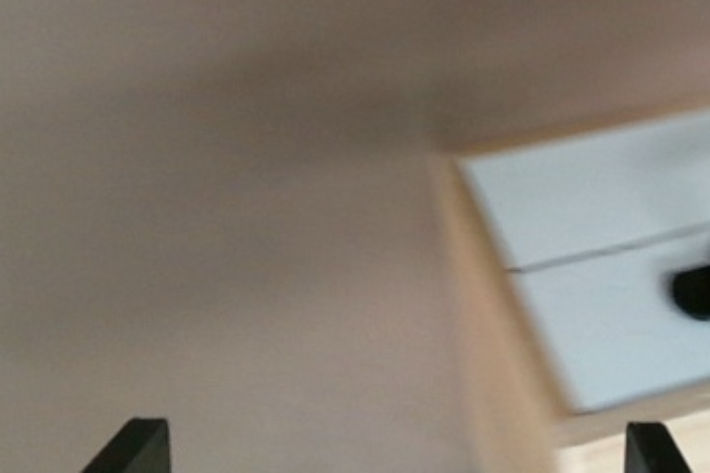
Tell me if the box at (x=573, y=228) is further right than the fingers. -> yes
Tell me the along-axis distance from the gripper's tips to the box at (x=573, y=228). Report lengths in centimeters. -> 20.7 cm
